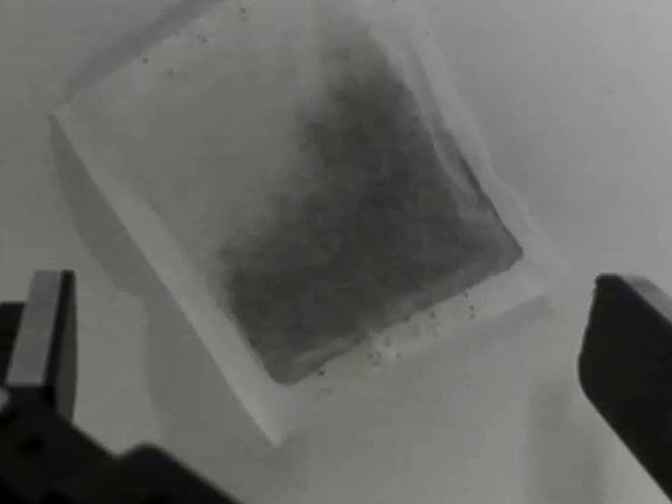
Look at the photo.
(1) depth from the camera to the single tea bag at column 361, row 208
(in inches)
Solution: The camera is 7 inches from the single tea bag at column 361, row 208.
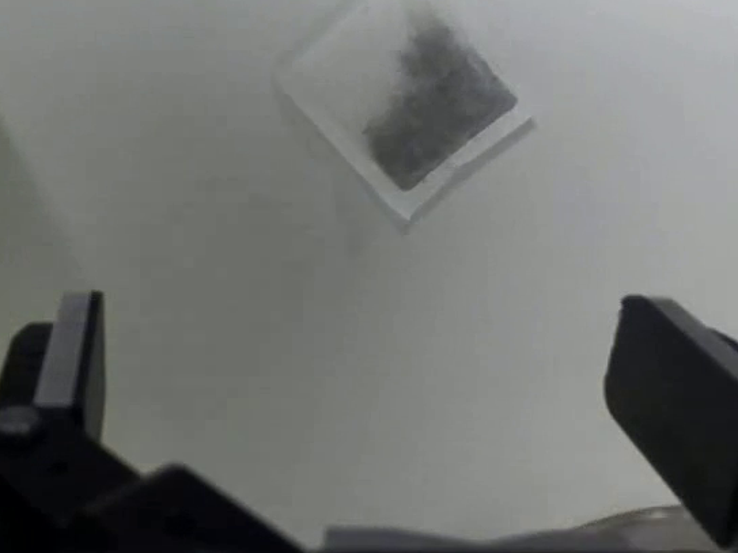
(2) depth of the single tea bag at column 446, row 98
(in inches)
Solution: The camera is 14 inches from the single tea bag at column 446, row 98.
